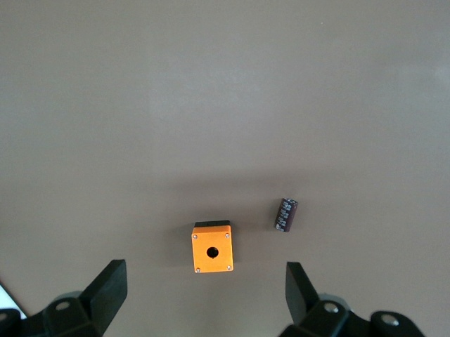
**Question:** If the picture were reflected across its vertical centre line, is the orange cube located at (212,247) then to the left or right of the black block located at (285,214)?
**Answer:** right

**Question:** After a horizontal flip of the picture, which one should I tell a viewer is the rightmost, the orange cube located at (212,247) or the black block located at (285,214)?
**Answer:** the orange cube

